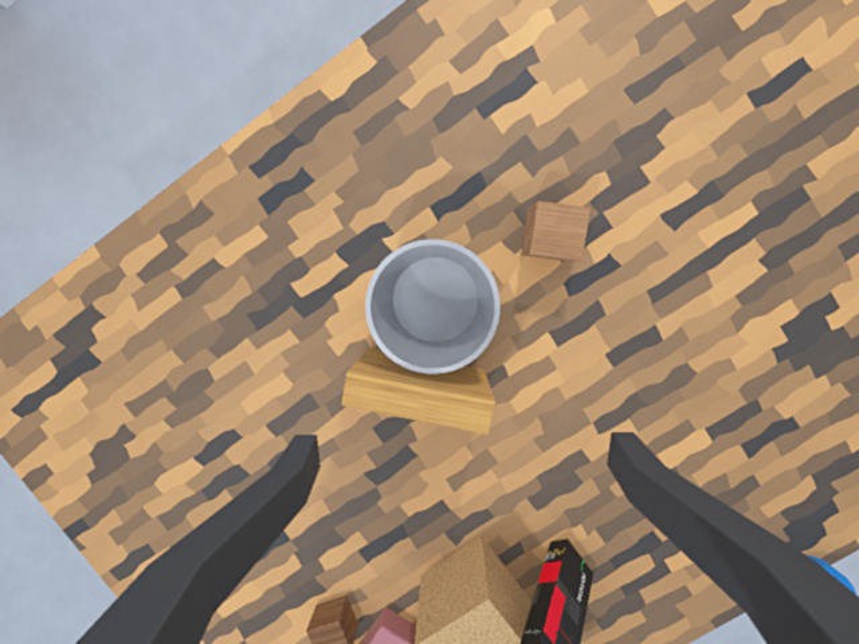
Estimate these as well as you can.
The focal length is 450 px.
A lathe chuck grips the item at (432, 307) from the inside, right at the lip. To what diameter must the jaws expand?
9.8 centimetres

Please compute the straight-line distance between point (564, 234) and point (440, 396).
17.5 centimetres

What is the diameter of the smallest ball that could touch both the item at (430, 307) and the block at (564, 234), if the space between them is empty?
4.2 centimetres

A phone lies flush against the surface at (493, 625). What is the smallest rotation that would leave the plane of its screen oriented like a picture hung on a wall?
90 deg

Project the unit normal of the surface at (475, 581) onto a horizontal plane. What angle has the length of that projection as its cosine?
0 deg

